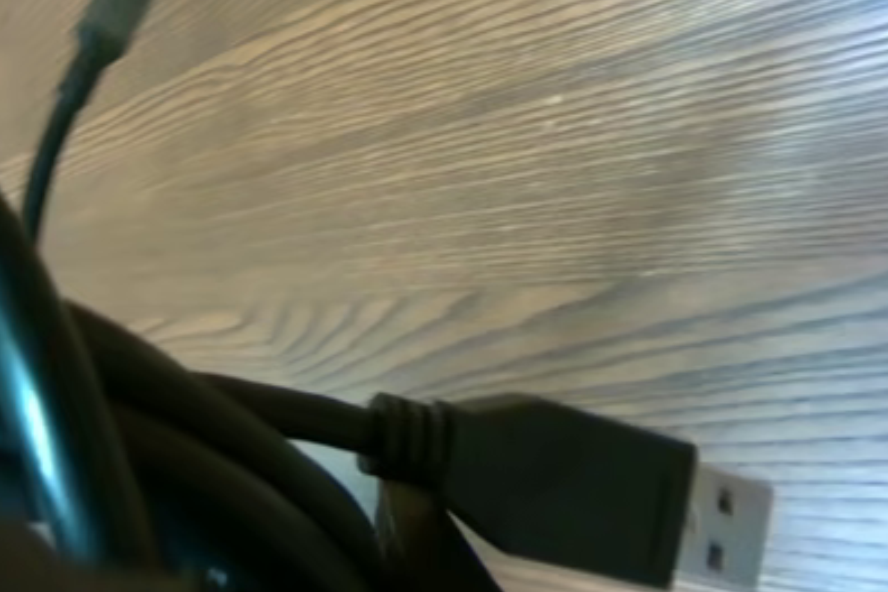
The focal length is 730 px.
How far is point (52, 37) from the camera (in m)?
0.597
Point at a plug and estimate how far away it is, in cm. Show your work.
Position in the image: (590, 496)
Edge pixels: (547, 560), (584, 410)
Size in pixels = sqrt((584 - 547)^2 + (560 - 410)^2) = 154 px
Real size: about 2.2 cm
Depth = focal length * real size / size in pixels = 730 * 2.2 / 154 = 10.4 cm
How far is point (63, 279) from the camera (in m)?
0.658
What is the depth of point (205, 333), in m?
0.518
